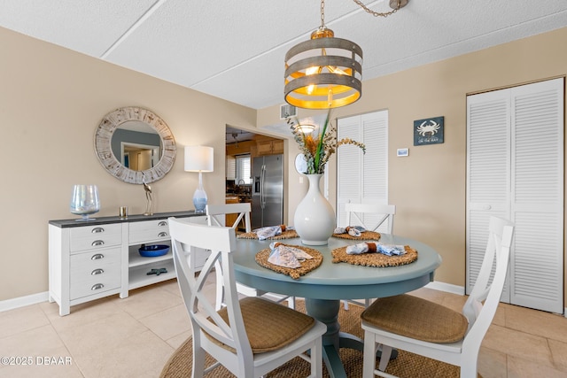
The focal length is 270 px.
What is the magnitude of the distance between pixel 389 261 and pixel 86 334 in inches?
86.4

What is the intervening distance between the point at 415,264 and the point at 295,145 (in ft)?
15.0

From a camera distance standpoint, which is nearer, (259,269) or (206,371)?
(259,269)

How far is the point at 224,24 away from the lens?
2234 millimetres

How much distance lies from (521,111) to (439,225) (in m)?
1.28

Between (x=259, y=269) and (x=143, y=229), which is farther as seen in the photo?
(x=143, y=229)

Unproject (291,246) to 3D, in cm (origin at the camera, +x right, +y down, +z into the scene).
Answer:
(4, 31, 144)

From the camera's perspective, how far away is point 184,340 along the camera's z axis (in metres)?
1.90

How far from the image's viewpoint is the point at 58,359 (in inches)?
66.5

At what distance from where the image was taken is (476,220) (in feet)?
8.82

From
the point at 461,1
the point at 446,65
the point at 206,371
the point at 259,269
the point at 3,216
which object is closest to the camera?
the point at 259,269

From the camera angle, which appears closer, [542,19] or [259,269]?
[259,269]

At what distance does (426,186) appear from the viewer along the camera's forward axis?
297cm

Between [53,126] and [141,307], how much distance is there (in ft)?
6.28

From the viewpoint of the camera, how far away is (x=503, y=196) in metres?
2.55

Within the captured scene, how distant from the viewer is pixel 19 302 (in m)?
2.41

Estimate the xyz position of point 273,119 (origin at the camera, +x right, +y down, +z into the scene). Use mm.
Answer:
(-166, -1144, 4406)

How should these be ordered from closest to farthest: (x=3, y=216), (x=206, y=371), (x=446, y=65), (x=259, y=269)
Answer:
(x=259, y=269)
(x=206, y=371)
(x=3, y=216)
(x=446, y=65)

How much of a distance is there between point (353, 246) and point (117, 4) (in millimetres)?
2402

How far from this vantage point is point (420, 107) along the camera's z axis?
3.00m

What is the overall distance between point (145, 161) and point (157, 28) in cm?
149

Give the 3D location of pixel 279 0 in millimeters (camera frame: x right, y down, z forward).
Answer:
(-29, -1364, 1948)

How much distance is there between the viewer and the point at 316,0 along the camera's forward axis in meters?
1.94
